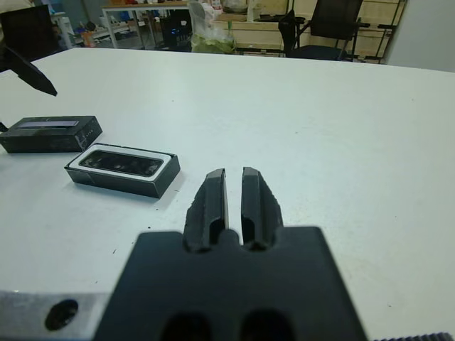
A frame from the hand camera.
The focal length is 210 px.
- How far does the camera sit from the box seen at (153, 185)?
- 7.9 inches
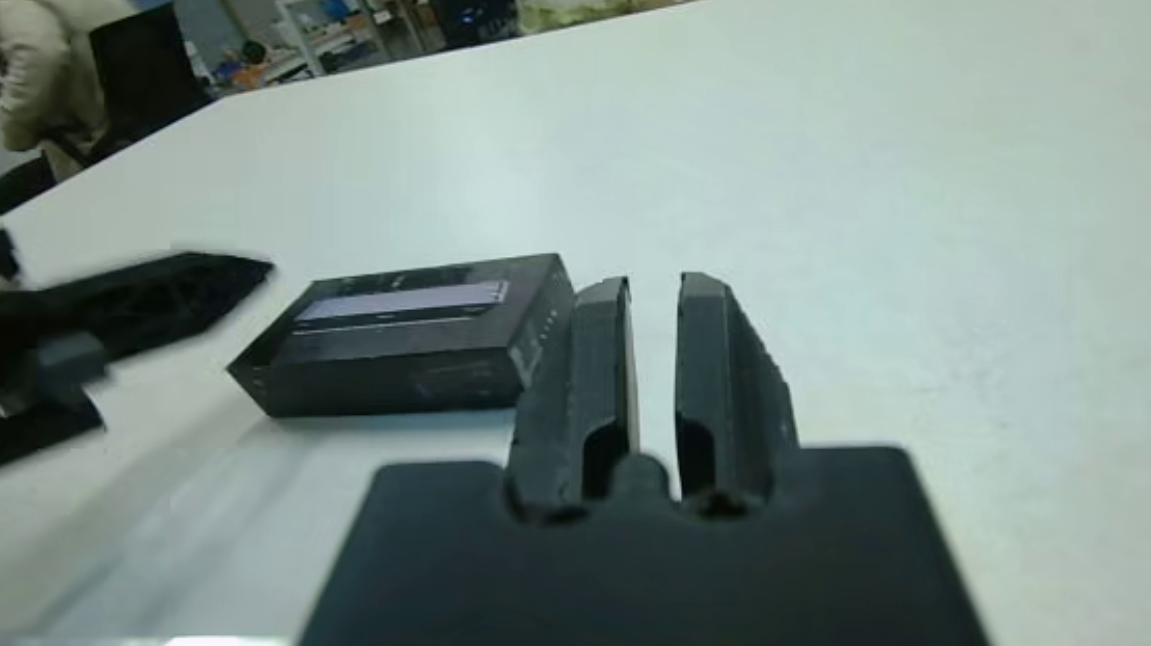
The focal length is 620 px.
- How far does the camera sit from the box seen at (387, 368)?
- 8.0 inches
